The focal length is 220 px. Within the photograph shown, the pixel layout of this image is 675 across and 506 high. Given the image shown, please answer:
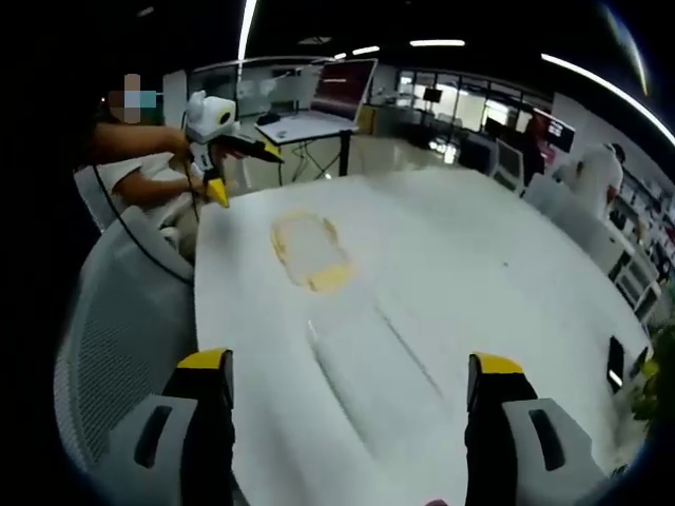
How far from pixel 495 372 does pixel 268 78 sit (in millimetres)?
5748

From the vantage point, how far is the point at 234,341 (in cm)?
25.5

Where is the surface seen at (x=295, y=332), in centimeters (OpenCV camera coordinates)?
(-6.6, 9.9, 27.6)

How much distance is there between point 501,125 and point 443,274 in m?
4.446

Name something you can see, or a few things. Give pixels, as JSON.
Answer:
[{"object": "chair", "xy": [116, 317]}]

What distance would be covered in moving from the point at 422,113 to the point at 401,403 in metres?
5.385

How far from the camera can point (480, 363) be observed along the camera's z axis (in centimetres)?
8.3

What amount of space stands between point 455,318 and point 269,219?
411 millimetres

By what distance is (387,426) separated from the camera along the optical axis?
0.191 m

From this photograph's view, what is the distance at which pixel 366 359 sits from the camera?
254 millimetres

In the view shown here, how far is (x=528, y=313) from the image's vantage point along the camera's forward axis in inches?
12.15

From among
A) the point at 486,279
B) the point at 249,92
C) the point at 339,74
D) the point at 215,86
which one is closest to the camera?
the point at 486,279

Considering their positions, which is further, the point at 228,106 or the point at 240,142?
the point at 240,142

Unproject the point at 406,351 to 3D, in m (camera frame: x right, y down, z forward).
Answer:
(0.078, 0.123, 0.264)

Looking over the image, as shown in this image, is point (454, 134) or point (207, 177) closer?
point (207, 177)

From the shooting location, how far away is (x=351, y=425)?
7.55 inches

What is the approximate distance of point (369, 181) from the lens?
65.1cm

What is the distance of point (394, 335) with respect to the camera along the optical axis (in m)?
0.281
